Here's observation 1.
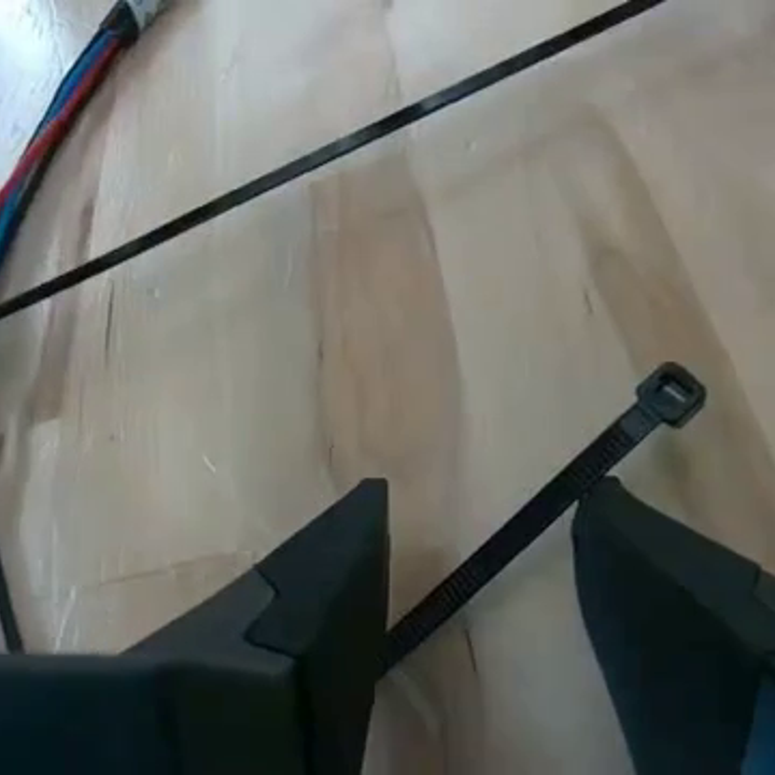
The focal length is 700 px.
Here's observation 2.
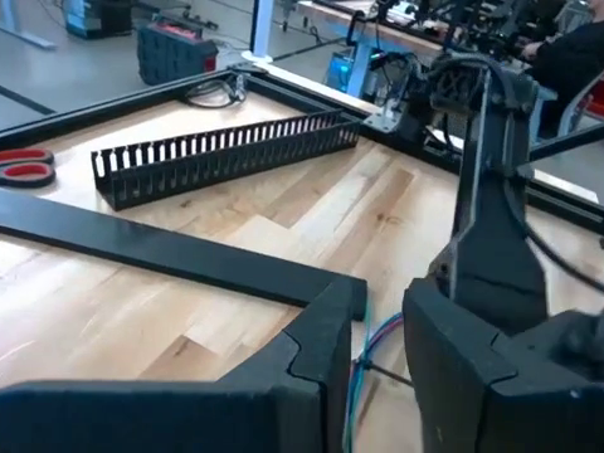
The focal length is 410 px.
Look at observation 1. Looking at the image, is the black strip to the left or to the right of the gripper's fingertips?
right
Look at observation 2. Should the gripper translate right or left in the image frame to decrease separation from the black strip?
left
